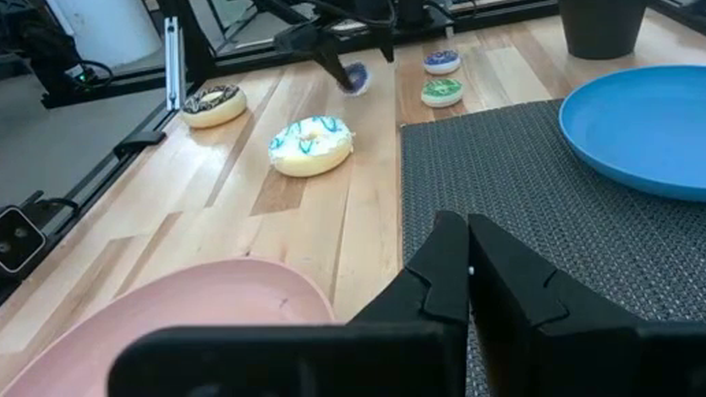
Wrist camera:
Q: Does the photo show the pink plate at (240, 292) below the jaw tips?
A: Yes.
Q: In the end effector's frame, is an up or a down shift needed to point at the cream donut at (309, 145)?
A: Down.
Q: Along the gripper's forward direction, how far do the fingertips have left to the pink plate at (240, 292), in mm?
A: ~154 millimeters.
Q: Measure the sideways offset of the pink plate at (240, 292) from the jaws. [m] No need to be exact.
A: Left by 0.13 meters.
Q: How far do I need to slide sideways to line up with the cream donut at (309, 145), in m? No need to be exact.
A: Left by 0.12 meters.
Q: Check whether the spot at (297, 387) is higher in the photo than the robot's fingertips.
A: No.
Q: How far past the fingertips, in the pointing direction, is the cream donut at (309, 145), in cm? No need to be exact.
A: ~31 centimeters.
